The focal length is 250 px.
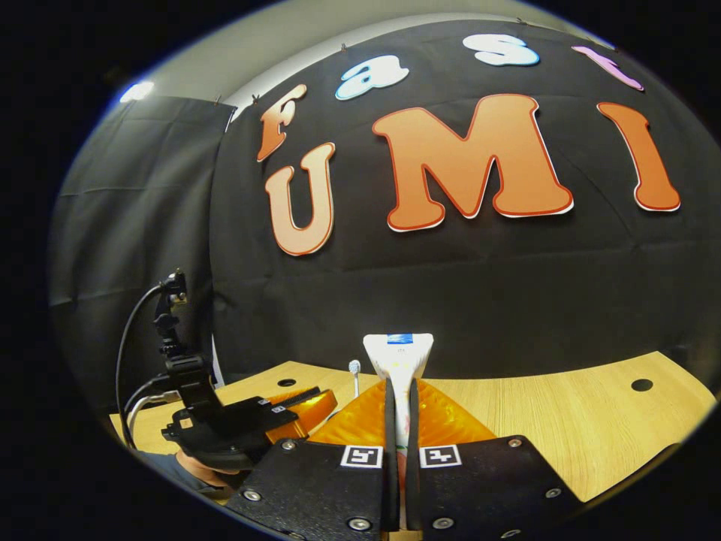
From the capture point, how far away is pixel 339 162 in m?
0.536

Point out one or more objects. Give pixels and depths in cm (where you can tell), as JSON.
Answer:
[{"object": "desktop", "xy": [576, 421]}, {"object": "toothpaste tube", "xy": [399, 376], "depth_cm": 13.4}]

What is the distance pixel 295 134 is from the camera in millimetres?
630

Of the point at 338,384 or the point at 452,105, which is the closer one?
the point at 452,105

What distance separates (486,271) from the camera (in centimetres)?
39.6

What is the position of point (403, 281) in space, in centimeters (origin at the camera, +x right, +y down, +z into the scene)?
(9.0, 2.6, 49.3)

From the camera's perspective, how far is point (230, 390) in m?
0.525

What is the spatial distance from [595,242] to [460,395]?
0.430 metres

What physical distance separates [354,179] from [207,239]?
692mm

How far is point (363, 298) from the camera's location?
1.820 feet

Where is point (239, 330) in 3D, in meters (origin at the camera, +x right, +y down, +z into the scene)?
(-0.466, 0.247, 0.805)

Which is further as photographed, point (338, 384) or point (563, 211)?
point (338, 384)

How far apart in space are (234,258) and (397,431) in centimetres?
87.2

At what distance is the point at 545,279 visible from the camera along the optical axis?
0.334 metres

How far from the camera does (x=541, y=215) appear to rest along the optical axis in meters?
0.315

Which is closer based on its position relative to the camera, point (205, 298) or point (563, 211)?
point (563, 211)

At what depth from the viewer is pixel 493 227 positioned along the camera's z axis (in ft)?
1.224

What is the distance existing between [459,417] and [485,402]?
378 mm
